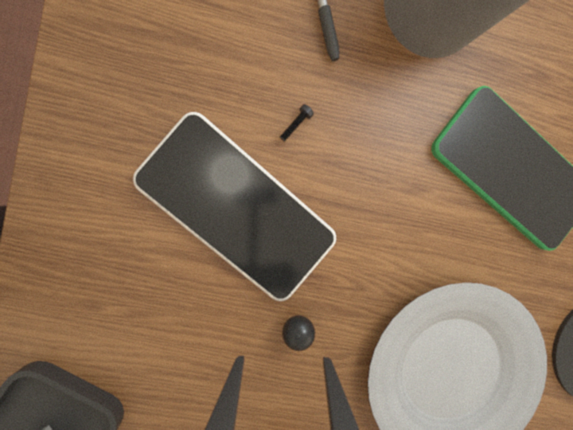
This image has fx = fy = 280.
Compare the plate located at (458, 363) with the bolt located at (298, 121): which one is closer to the camera?
A: the plate B: the bolt
B

Compare the plug located at (329, 30) with point (462, 232): which one is closer to the camera?
A: point (462, 232) B: the plug located at (329, 30)
B

Compare point (564, 396) with the ball located at (298, 333): which one is closer to the camera?
A: point (564, 396) B: the ball located at (298, 333)
B

